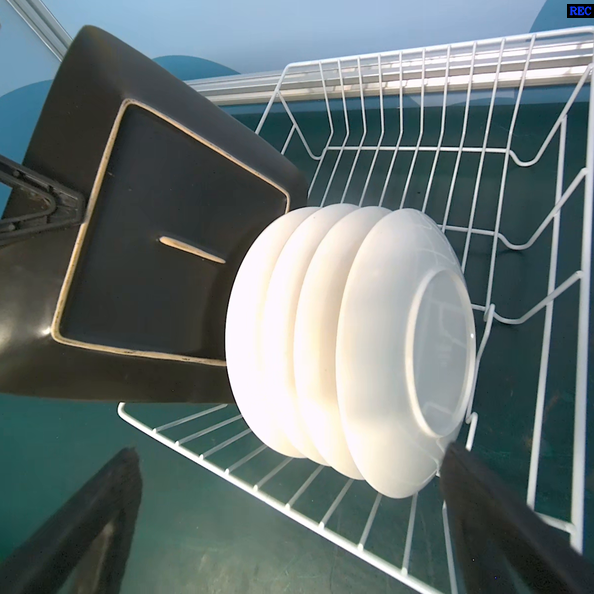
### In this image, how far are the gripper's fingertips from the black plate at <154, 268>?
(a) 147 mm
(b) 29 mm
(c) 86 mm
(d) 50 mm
a

